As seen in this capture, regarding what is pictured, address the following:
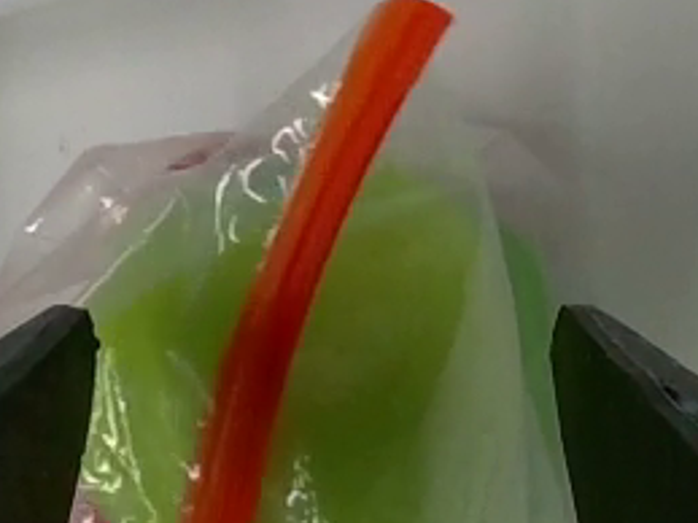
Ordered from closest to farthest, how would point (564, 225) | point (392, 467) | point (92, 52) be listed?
point (392, 467), point (564, 225), point (92, 52)

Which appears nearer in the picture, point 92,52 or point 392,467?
point 392,467

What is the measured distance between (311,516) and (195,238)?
0.051 metres

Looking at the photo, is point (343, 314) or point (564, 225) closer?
point (343, 314)

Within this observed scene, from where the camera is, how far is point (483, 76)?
0.306 metres

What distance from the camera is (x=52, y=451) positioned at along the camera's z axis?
12.7 centimetres

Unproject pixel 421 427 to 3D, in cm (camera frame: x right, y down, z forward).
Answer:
(1.3, 2.9, 18.9)

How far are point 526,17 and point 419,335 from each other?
140mm

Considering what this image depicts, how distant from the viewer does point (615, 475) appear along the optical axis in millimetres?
119

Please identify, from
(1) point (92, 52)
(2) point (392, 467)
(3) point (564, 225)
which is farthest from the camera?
(1) point (92, 52)

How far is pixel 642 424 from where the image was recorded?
0.109 meters

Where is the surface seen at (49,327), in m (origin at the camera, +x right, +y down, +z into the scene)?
(-0.037, 0.008, 0.132)

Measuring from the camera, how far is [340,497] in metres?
0.183

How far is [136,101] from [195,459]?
241mm

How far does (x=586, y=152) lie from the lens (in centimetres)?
28.8

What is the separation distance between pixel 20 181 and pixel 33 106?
3.1 centimetres

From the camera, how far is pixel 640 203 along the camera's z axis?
279 mm

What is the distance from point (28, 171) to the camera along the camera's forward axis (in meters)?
0.427

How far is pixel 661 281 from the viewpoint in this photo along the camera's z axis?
276 millimetres

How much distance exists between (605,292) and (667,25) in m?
0.073

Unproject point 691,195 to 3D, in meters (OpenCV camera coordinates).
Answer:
(0.088, -0.017, 0.272)

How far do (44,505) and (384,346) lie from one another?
78 millimetres
